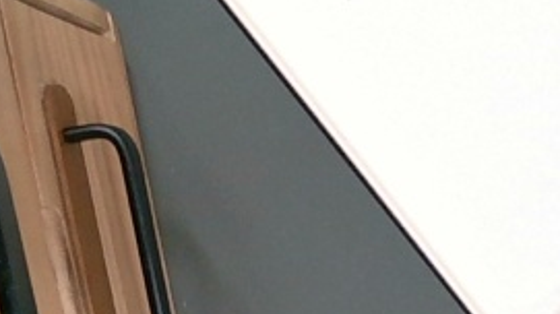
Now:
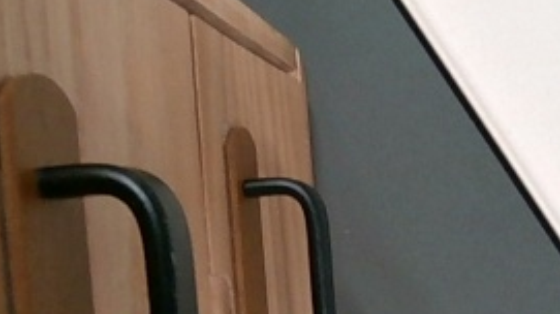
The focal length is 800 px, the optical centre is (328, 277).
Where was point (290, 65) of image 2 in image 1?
[102, 27]
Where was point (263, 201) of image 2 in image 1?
[84, 145]
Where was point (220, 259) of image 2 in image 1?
[48, 194]
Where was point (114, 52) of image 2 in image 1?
out of view
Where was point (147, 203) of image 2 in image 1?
out of view
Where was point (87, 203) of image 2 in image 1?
out of view
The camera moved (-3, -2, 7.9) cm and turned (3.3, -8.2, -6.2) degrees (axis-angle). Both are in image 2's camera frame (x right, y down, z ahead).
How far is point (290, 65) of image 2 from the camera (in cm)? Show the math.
Match in image 1: (102, 27)
Lens distortion: small
Corrected for the turn = (102, 27) rotated by (-3.3, 8.2, 6.2) degrees = (248, 67)
Disparity in x = 248 - 290 = -42 px
Pixels from centre = 248 - 328 = -80 px
Depth = (focal length * move right - pixels from centre * move ahead) / disparity = (800 * (-3) - (-80) * 7.9) / (-42) = (-2400 - (-632)) / (-42) = -1768 / (-42) = 42.1 cm
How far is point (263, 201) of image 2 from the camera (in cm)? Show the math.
Match in image 1: (84, 145)
Lens distortion: small
Corrected for the turn = (84, 145) rotated by (-3.3, 8.2, 6.2) degrees = (218, 177)
Disparity in x = 218 - 263 = -45 px
Pixels from centre = 218 - 328 = -110 px
Depth = (focal length * move right - pixels from centre * move ahead) / disparity = (800 * (-3) - (-110) * 7.9) / (-45) = (-2400 - (-869)) / (-45) = -1531 / (-45) = 34.0 cm
